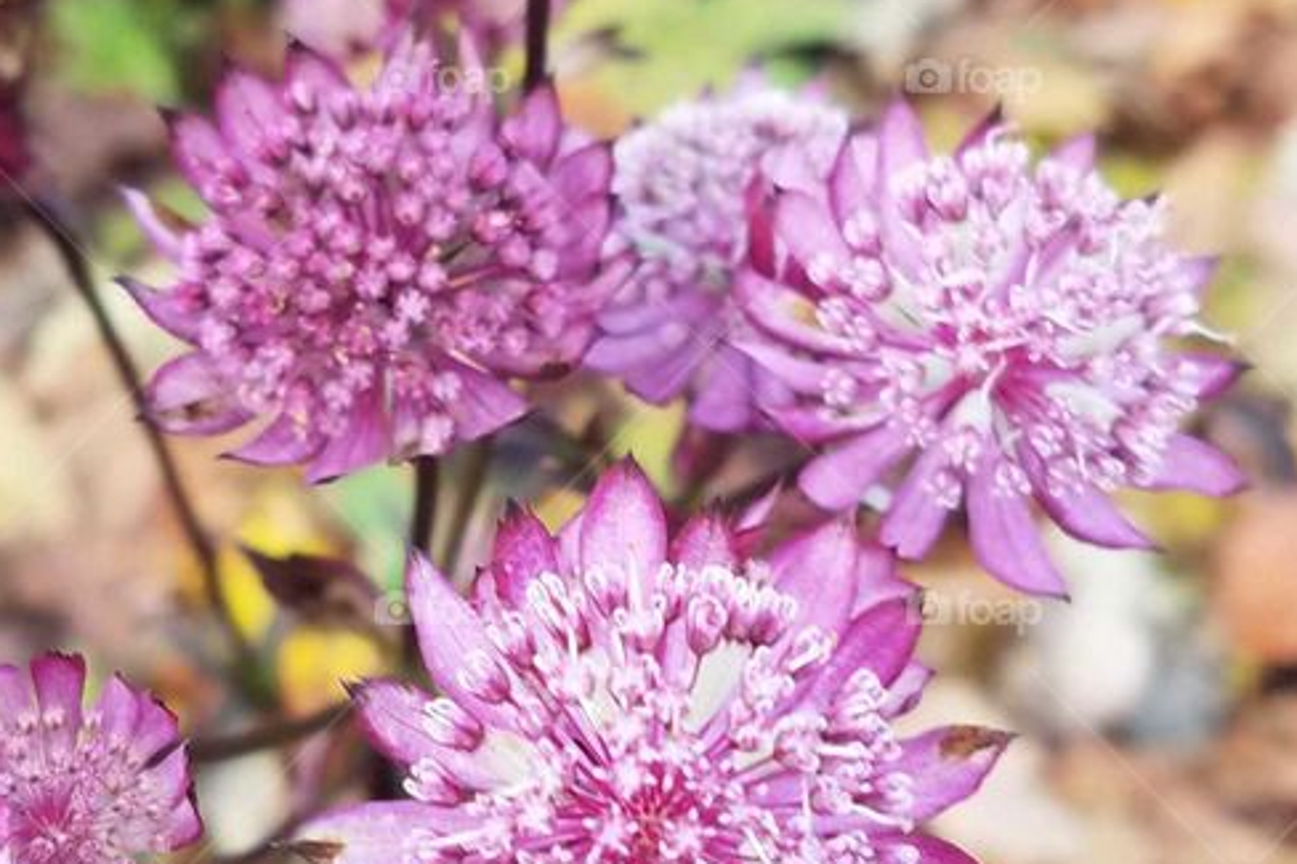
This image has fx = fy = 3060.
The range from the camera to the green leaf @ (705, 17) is 30 centimeters.
